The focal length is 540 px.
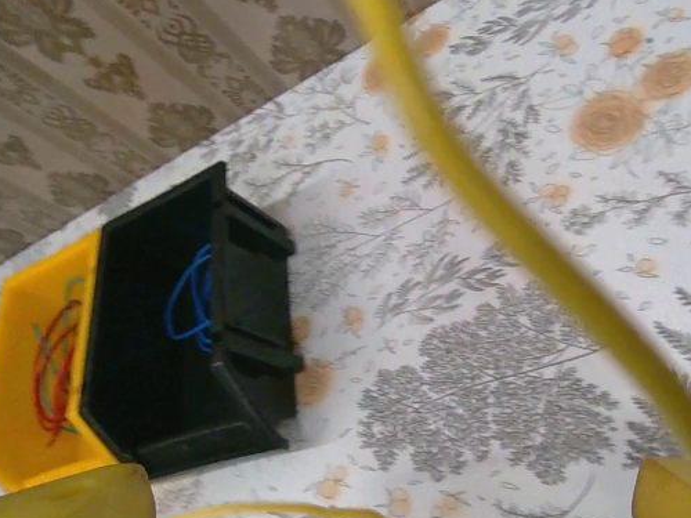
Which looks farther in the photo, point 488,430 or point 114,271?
point 114,271

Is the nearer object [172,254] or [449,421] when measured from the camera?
[449,421]

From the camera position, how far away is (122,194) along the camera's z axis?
569mm

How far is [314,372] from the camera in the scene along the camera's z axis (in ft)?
1.156

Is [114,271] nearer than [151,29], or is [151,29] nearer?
[114,271]

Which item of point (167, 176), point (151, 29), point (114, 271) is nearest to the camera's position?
point (114, 271)

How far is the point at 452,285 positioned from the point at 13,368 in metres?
0.347

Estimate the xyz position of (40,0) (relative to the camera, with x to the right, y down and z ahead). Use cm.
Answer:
(-21.1, -17.9, 39.7)

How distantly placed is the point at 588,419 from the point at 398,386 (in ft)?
0.353

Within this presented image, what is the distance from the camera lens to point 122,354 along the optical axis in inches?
14.72

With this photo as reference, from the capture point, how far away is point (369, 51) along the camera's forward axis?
1.454 feet

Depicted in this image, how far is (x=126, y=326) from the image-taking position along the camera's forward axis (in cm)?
38.6

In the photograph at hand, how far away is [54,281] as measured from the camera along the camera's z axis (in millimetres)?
449

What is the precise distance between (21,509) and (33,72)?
1.497 feet

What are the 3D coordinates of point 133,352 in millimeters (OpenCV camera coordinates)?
(-146, 65, 382)

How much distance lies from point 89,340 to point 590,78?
36.0cm

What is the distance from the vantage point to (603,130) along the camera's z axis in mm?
305

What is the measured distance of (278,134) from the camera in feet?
1.533

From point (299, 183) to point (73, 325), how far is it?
227 mm

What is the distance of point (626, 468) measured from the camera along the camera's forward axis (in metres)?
0.235

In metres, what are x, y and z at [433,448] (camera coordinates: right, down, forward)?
(0.048, 0.104, 0.290)

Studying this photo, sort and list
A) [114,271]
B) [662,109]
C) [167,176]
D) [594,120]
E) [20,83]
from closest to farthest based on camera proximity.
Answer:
1. [662,109]
2. [594,120]
3. [114,271]
4. [20,83]
5. [167,176]
